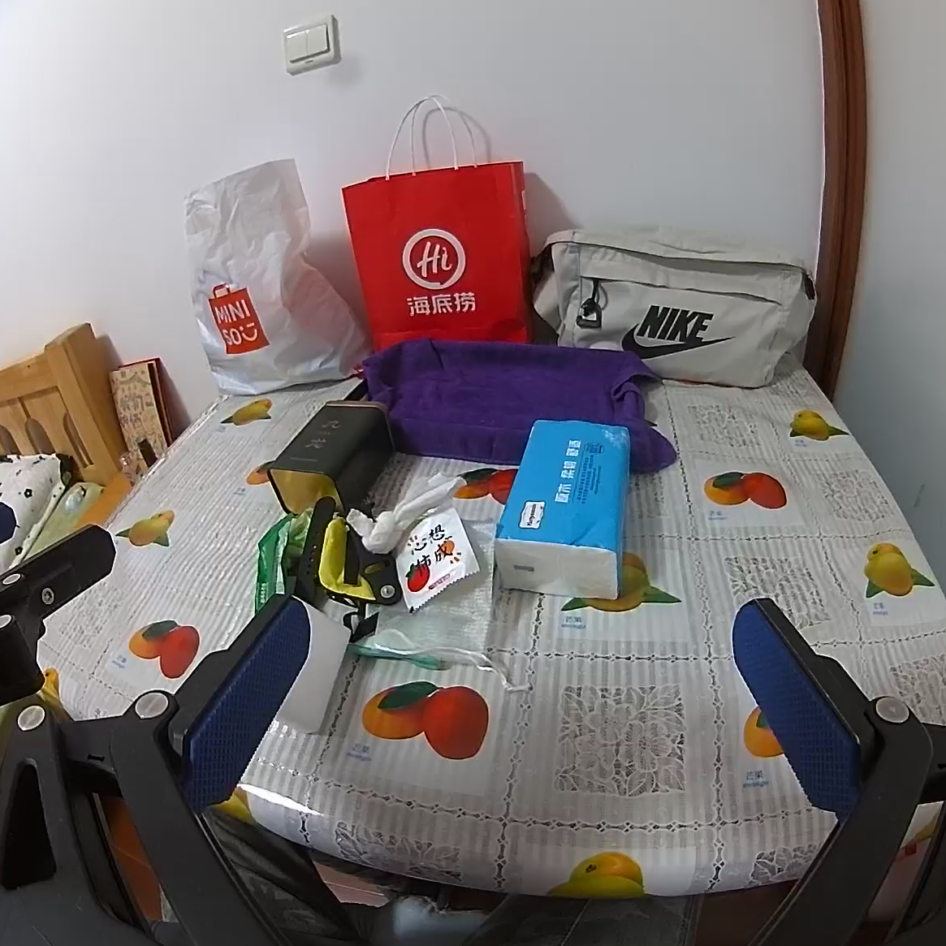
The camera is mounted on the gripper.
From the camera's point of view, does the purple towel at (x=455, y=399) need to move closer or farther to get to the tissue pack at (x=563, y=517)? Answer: closer
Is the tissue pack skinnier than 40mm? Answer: no
